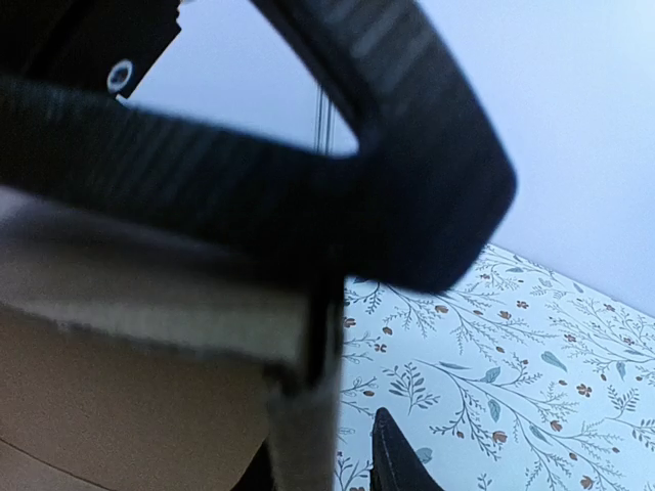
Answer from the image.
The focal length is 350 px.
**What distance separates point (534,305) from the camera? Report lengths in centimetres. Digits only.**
36.3

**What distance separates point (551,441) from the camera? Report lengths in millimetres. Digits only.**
192

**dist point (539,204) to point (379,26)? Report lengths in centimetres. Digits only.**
52.6

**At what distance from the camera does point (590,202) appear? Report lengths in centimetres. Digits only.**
38.9

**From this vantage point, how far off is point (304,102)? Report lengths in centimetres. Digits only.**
72.7

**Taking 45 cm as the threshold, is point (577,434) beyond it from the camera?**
no

